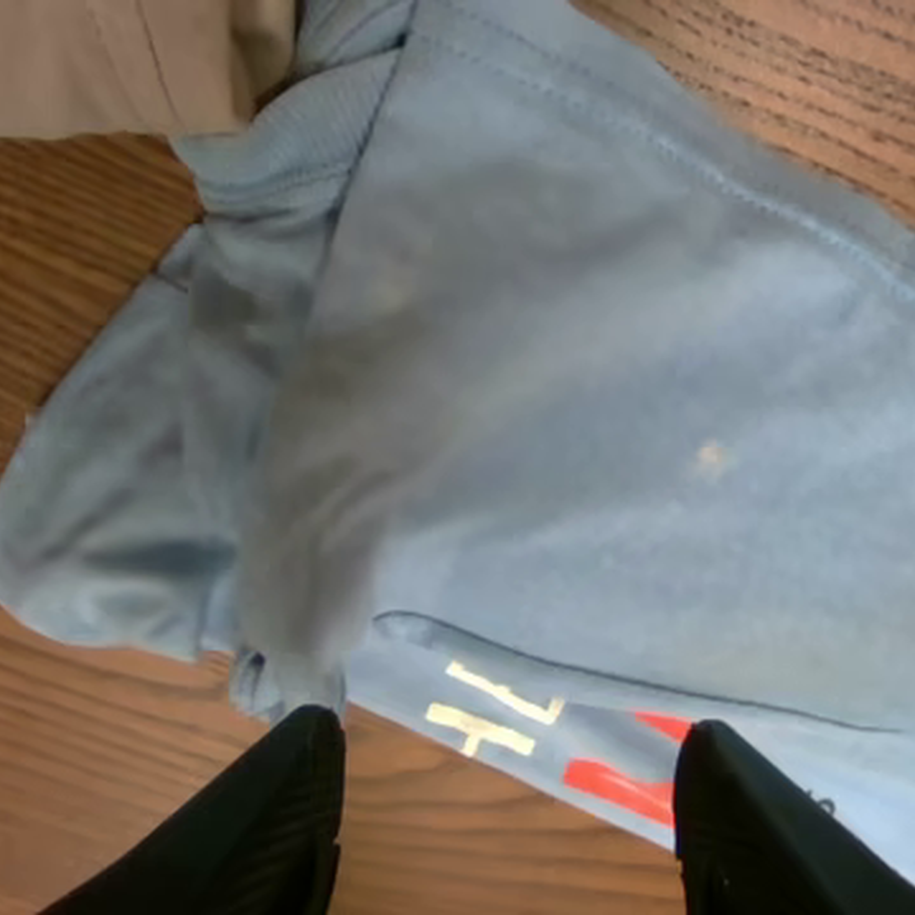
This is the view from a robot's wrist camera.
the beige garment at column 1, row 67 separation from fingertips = 5.1 inches.
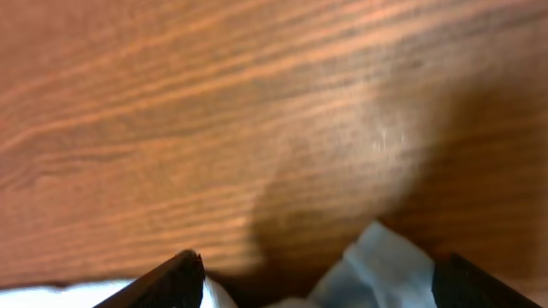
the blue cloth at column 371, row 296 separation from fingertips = 1.0 inches.
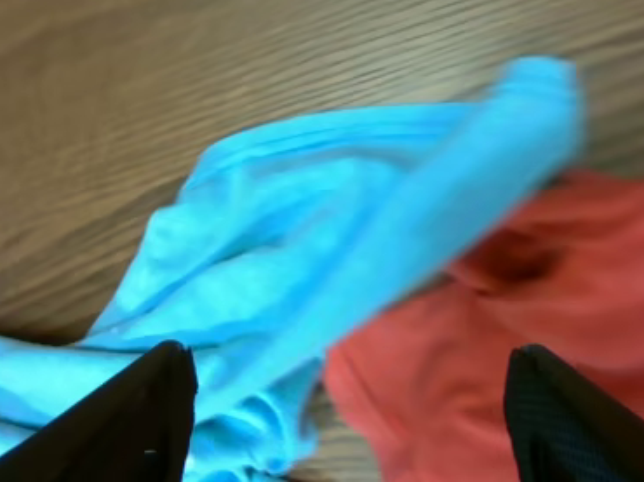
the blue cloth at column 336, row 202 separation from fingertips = 6.5 inches.
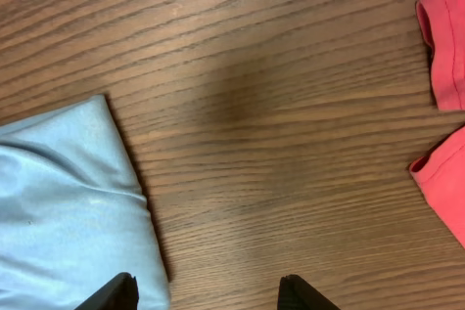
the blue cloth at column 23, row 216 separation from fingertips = 8.3 inches.
